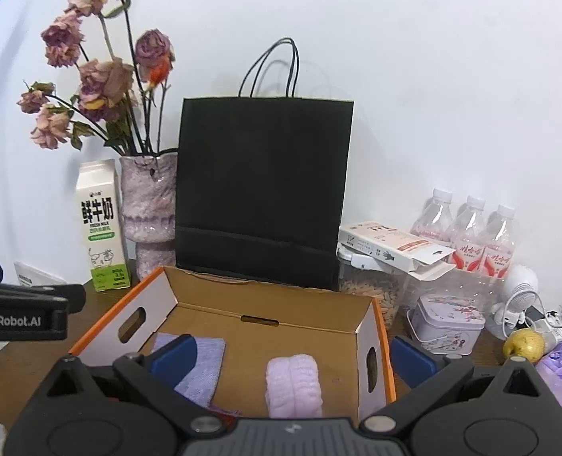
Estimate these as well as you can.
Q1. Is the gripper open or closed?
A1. Open

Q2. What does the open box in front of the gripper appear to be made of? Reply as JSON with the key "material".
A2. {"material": "cardboard"}

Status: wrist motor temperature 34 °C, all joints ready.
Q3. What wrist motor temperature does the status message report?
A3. 34 °C

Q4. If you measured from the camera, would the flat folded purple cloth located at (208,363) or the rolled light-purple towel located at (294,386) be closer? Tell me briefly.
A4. Going with the rolled light-purple towel.

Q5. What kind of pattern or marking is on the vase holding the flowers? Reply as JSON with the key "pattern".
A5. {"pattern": "marbled"}

